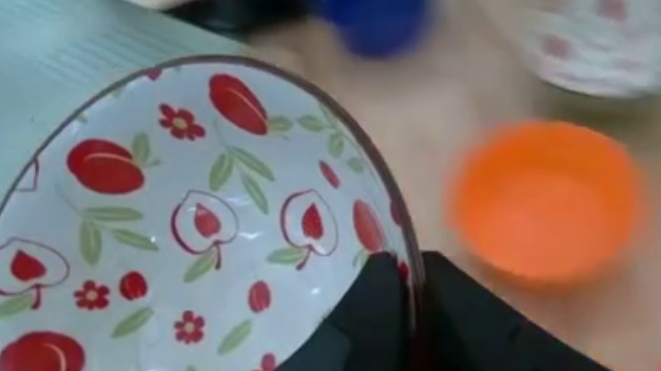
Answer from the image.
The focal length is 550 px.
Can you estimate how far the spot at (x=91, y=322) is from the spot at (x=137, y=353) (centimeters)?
Somewhere around 1.4 centimetres.
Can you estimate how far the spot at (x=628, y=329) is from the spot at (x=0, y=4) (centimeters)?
Somewhere around 53.1 centimetres.
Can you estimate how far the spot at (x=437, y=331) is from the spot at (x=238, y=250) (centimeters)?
Somewhere around 7.8 centimetres.
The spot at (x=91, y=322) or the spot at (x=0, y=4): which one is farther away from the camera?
The more distant is the spot at (x=0, y=4).
